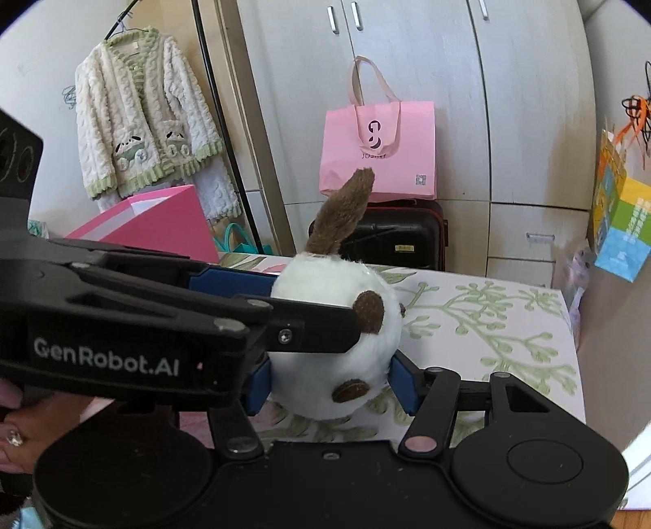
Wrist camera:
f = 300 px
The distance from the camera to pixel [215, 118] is 99.9 centimeters.
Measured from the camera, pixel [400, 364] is 12.1 centimeters away.
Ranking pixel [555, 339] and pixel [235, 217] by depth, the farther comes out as pixel [235, 217].
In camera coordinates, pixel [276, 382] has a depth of 12.6 centimeters.
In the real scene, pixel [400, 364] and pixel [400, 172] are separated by 67.5 centimeters, point to point.
